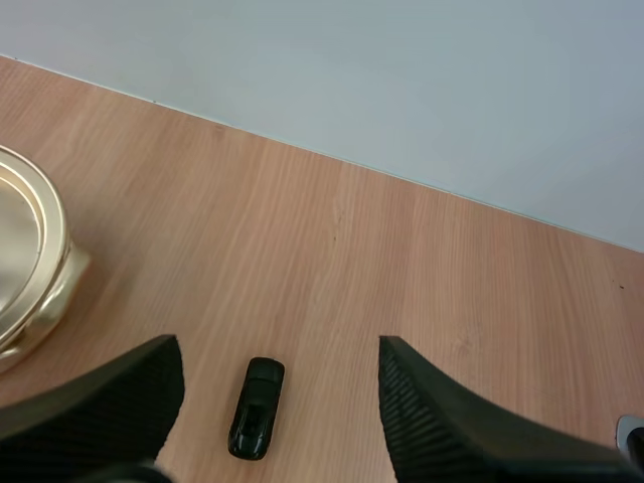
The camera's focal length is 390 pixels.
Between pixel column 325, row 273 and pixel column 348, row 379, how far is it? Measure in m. approximately 0.092 metres
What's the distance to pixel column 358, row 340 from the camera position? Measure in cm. approximately 32.3 centimetres
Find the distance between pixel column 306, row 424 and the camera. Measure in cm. approximately 28.5 centimetres
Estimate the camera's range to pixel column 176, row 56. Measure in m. approximately 0.346 metres
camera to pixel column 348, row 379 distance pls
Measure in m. approximately 0.306 metres
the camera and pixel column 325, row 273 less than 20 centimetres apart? no
